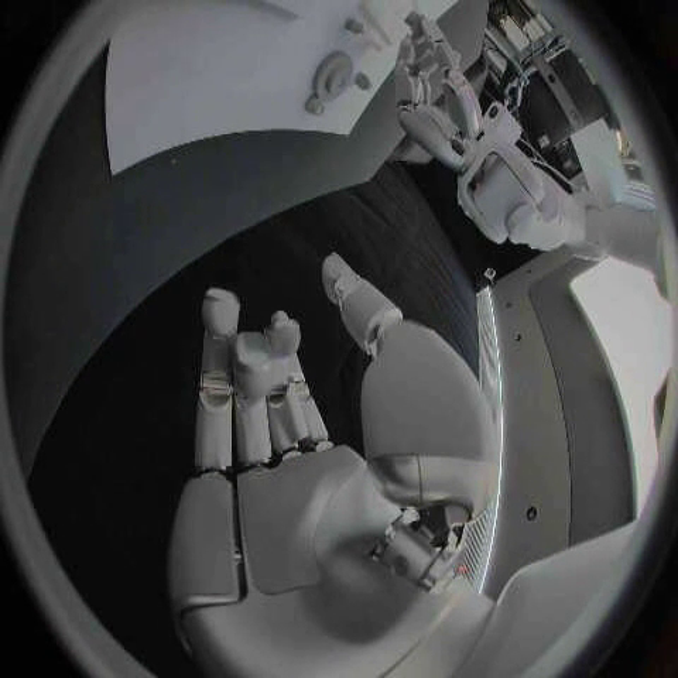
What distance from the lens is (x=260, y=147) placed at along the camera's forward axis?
0.195 meters

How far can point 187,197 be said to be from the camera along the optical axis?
0.159 m

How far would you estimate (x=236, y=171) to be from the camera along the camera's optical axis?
0.197 m

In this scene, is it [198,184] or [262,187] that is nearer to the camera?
[198,184]

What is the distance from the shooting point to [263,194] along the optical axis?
0.941 feet

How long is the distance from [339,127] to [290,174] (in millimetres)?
117

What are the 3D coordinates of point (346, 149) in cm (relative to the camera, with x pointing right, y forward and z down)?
(3.2, 36.9, -36.0)

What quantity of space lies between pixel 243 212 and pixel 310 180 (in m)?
0.180

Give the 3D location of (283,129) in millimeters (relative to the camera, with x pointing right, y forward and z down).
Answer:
(-68, 193, -225)

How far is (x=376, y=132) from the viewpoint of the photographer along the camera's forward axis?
0.388 m

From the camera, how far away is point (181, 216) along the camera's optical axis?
17.1 centimetres

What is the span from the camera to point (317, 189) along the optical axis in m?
0.445

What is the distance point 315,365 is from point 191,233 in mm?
518

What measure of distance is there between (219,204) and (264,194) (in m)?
0.099

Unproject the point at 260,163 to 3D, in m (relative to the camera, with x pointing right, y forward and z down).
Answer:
(-0.105, 0.219, -0.202)

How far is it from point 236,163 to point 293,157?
4.71 inches

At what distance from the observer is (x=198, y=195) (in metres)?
0.173

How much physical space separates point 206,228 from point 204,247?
37 mm

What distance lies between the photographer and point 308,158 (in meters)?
0.302
